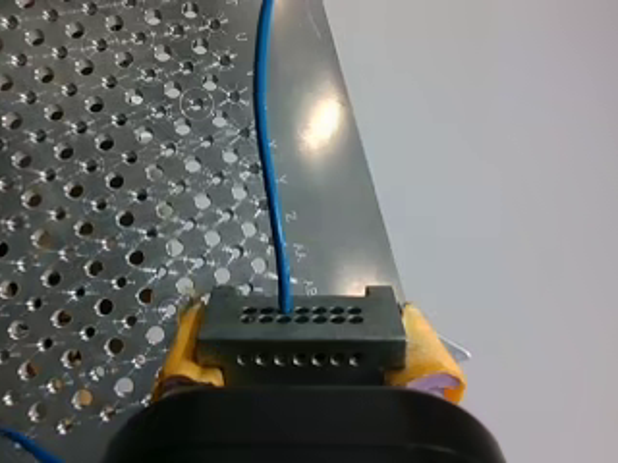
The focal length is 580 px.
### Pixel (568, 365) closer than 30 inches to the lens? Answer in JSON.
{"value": true}

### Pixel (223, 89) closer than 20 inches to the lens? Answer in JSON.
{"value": true}

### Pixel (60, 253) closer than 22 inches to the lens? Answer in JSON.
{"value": true}

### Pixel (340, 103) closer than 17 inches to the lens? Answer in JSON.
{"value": true}

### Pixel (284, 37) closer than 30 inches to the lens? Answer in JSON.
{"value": true}

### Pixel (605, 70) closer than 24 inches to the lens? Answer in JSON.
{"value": true}

